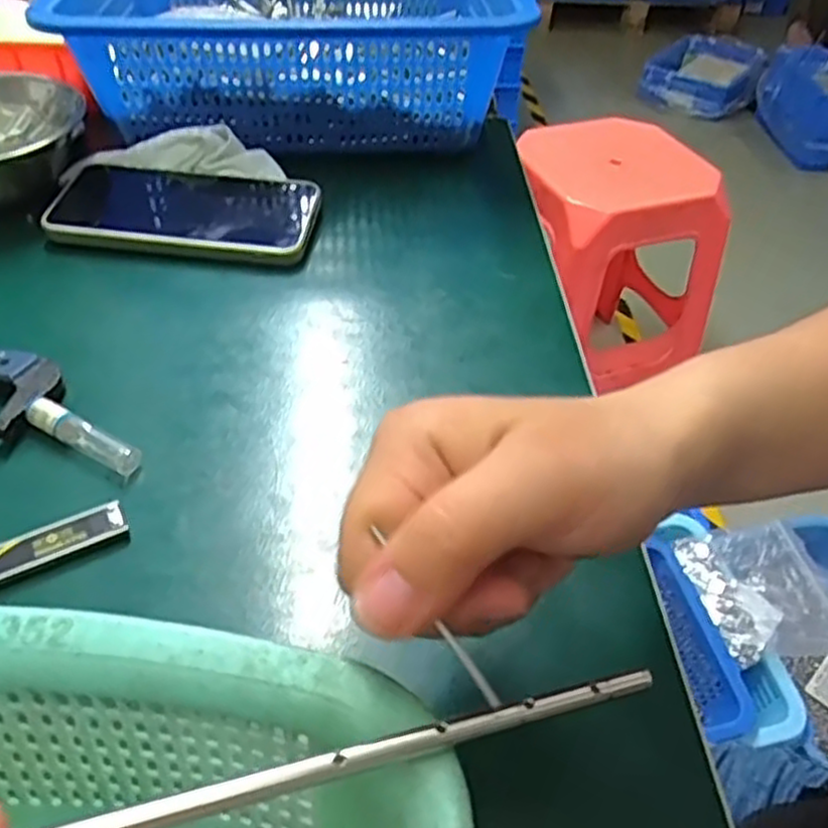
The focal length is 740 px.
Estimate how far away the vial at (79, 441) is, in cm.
32.4
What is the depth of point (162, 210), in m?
0.440
